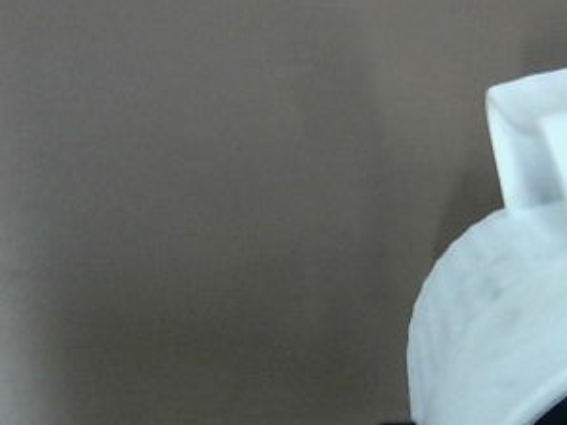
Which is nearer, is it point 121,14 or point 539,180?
point 539,180

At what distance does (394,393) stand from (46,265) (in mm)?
101

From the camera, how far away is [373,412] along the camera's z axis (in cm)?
24.6

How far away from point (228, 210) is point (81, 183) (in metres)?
0.04

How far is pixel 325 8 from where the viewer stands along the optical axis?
232 millimetres

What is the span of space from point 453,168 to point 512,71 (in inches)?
1.18

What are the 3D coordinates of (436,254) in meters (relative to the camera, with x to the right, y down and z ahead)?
(0.041, 0.011, 0.239)

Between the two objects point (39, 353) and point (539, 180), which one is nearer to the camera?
point (539, 180)

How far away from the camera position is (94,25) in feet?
0.78

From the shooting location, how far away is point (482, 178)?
235 mm

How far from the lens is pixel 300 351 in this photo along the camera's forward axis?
9.66 inches

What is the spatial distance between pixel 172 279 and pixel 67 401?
0.149 ft

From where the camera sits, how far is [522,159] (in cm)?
18.7

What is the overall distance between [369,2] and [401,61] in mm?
18

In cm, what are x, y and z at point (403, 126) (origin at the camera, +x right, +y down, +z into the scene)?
(3.2, -2.3, 23.5)

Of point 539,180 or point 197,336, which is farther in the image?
point 197,336

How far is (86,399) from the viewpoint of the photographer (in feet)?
0.83

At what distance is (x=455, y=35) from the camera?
23.0cm

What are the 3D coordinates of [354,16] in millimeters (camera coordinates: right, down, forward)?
(18, -51, 231)

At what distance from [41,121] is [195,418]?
3.58 inches

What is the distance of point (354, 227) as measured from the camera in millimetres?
239
